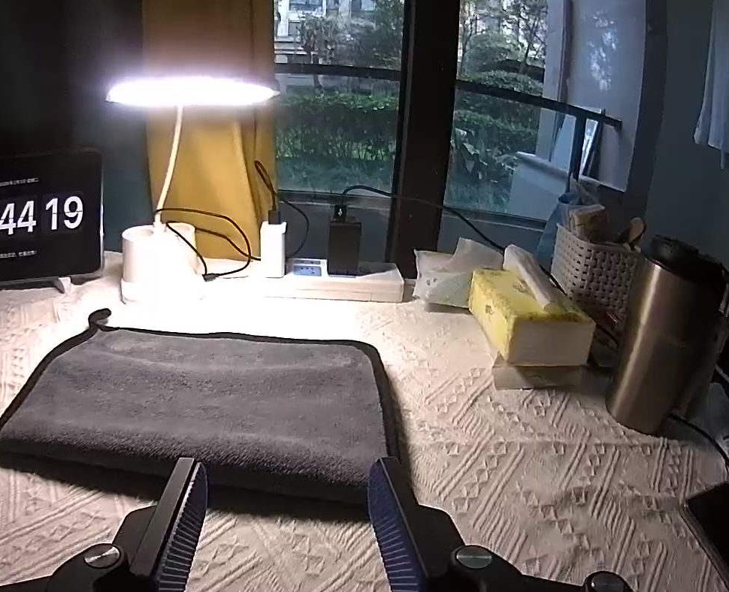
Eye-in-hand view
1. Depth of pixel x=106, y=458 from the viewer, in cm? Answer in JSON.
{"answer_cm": 25.7}
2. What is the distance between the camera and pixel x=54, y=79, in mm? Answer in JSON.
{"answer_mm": 479}
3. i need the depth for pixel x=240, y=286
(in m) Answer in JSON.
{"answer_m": 0.568}
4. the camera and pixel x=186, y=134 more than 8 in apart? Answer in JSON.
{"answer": true}
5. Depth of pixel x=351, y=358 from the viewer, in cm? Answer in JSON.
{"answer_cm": 42.0}
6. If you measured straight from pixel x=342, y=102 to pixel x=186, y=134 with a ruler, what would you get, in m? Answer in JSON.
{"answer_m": 0.465}
